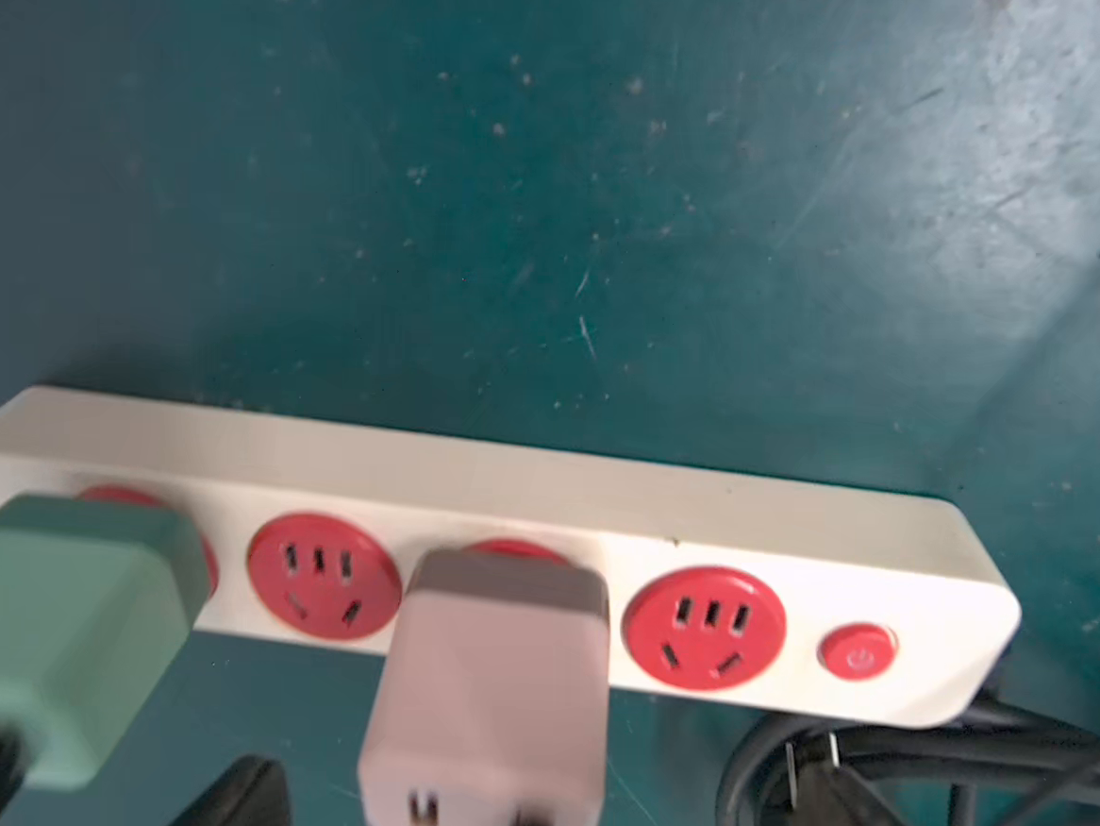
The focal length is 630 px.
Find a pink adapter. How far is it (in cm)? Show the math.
Pixel: (491, 703)
Edge pixels: (377, 692), (606, 718)
Size in the image = √((606 - 377)² + (718 - 692)²) = 230 px
Actual size ≈ 4.2 cm
Depth = focal length × actual size / size in the image = 630 × 4.2 / 230 = 11.5 cm
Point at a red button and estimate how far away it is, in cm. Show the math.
Pixel: (860, 651)
Edge pixels: (826, 668), (893, 634)
Size in the image = √((893 - 826)² + (668 - 634)²) = 75 px
Actual size ≈ 1.6 cm
Depth = focal length × actual size / size in the image = 630 × 1.6 / 75 = 13.4 cm
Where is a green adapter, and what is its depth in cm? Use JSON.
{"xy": [9, 647], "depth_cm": 10.5}
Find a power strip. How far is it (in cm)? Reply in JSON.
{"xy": [530, 499], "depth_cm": 14.3}
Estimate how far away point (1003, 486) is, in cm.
15.5
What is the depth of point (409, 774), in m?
0.107
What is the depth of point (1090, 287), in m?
0.131
